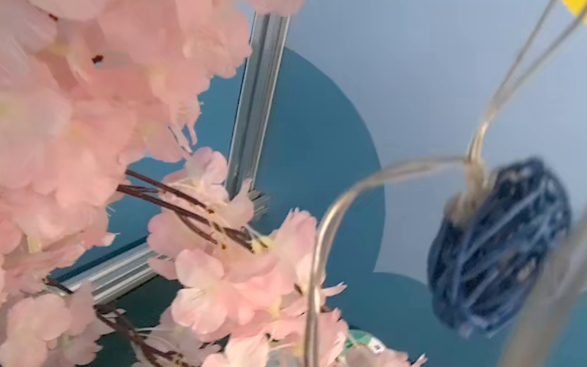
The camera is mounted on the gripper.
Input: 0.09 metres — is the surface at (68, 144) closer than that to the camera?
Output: No
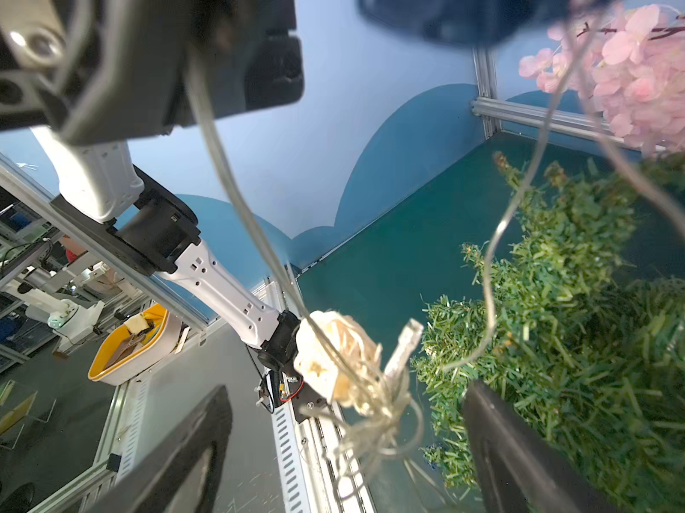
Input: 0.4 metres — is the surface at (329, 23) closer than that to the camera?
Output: No
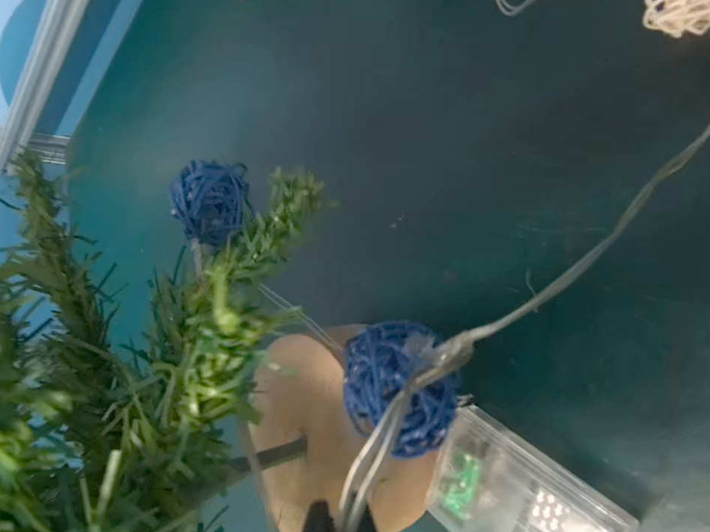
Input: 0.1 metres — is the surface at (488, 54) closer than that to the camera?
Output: No
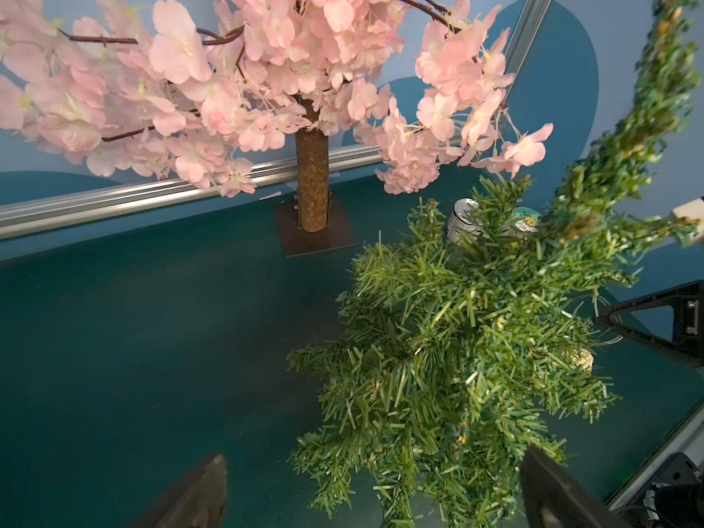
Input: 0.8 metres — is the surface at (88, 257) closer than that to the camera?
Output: Yes
